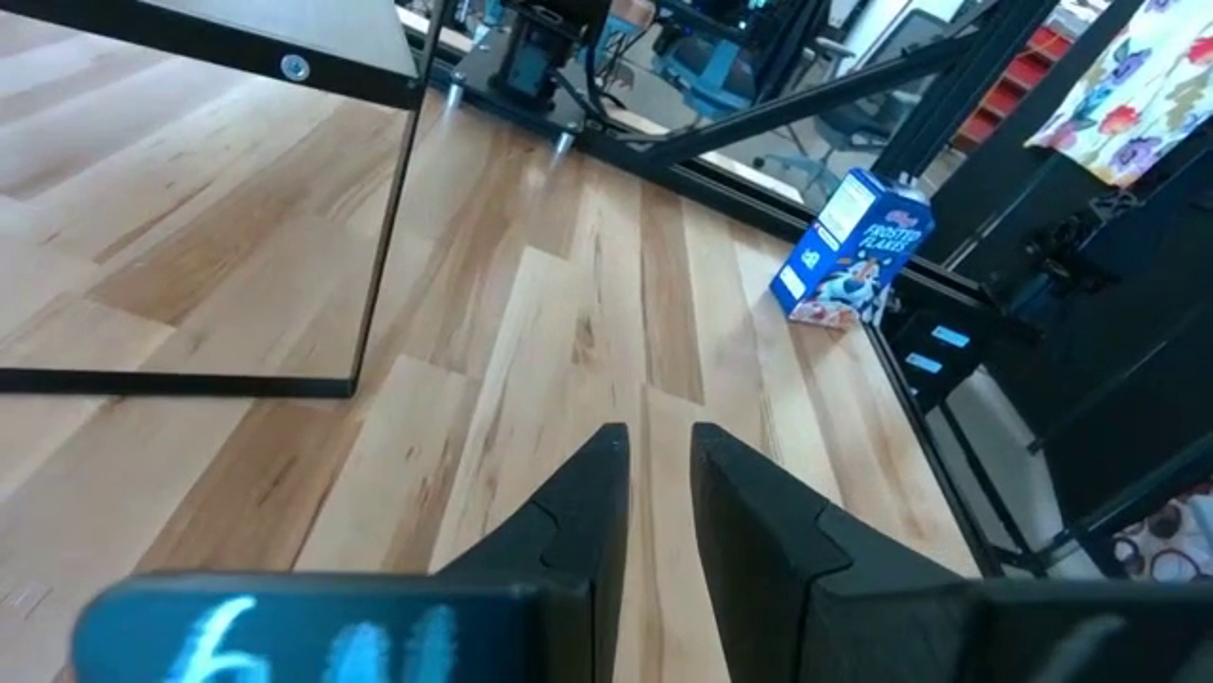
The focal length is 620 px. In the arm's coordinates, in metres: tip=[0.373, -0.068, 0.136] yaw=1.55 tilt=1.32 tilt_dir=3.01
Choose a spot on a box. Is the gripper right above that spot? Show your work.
Box: at (874, 224)
Going straight down, the gripper lands: below the picture
Gap right in the picture: about 0.217 m
Gap up in the picture: about 0.350 m
Picture right, in the arm's axes = (cos(yaw), sin(yaw)) = (cos(1.55), sin(1.55)) = (0.021, 1.000)
Picture up, in the arm's axes = (-sin(yaw), cos(yaw)) = (-1.000, 0.021)
Move = gap right * picture right + gap up * picture up = 0.217 * (0.021, 1.000) + 0.350 * (-1.000, 0.021) = (-0.345, 0.224) m
Target = tip + move = (0.373, -0.068) + (-0.345, 0.224) = (0.028, 0.156) m
Distance to move = sqrt((-0.345)^2 + 0.224^2) = 0.411 m
Lined up (within 0.02 m)? 0.411 >= 0.02, so no
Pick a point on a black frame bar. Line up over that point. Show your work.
Black frame bar: at (40, 380)
Going straight down, the gripper lands: below the picture
Gap right in the picture: about -0.177 m
Gap up in the picture: about 0.094 m
Picture right, in the arm's axes = (cos(yaw), sin(yaw)) = (cos(1.55), sin(1.55)) = (0.021, 1.000)
Picture up, in the arm's axes = (-sin(yaw), cos(yaw)) = (-1.000, 0.021)
Move = gap right * picture right + gap up * picture up = -0.177 * (0.021, 1.000) + 0.094 * (-1.000, 0.021) = (-0.098, -0.175) m
Target = tip + move = (0.373, -0.068) + (-0.098, -0.175) = (0.275, -0.243) m
Distance to move = sqrt((-0.098)^2 + (-0.175)^2) = 0.201 m
Lined up already (within 0.02 m)? 0.201 >= 0.02, so no
